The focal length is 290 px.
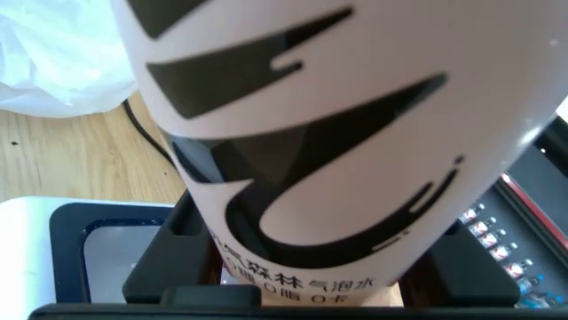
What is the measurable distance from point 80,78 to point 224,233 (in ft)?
0.574

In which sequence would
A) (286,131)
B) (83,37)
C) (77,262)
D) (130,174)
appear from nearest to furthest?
(286,131) → (77,262) → (83,37) → (130,174)

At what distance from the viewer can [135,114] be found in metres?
0.305

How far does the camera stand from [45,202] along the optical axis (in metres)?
0.109

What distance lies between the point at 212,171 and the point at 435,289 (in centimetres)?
6.1

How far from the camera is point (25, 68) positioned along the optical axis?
16.7 centimetres

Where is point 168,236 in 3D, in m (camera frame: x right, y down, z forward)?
(-0.031, 0.021, 0.079)

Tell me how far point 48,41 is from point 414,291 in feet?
0.682

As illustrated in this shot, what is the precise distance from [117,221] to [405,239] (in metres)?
0.120

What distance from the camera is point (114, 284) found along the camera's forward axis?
0.111 m

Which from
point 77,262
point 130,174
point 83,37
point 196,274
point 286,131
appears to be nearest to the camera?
point 286,131

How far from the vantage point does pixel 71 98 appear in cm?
19.4

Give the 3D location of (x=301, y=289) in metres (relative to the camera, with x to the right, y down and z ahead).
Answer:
(0.005, 0.032, 0.073)

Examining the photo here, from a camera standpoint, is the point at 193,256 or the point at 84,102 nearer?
the point at 193,256

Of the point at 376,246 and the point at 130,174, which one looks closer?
the point at 376,246

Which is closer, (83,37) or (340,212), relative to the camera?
(340,212)

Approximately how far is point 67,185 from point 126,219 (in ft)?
0.277

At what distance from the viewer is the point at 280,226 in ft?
0.188

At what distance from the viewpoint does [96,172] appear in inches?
8.31

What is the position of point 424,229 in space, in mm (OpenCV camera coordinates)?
(29, 14, 60)

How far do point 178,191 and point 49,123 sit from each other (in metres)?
0.117

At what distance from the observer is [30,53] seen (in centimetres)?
16.1

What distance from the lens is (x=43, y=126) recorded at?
0.646 feet
